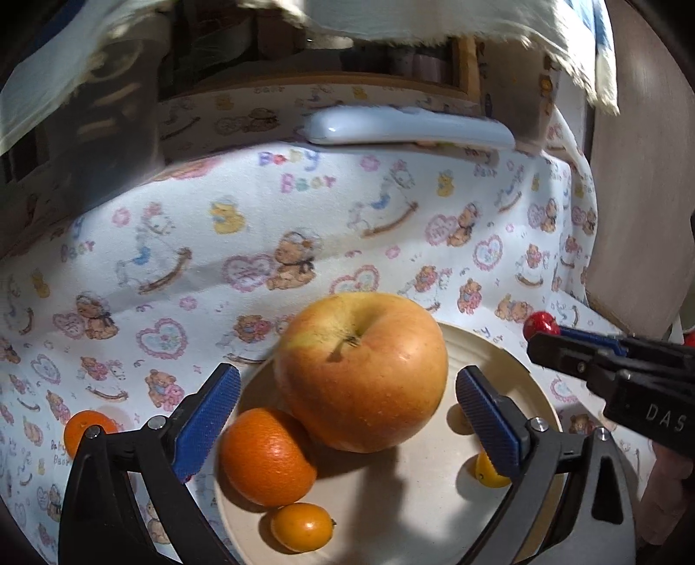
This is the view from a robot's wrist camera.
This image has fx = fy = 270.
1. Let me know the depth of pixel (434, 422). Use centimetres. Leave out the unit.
14.1
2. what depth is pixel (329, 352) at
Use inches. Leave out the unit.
4.0
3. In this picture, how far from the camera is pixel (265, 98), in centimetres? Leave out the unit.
18.3
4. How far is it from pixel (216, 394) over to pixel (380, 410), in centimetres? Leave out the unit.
6.1
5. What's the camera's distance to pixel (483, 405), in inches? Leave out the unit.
3.2
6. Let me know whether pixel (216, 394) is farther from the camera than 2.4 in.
yes
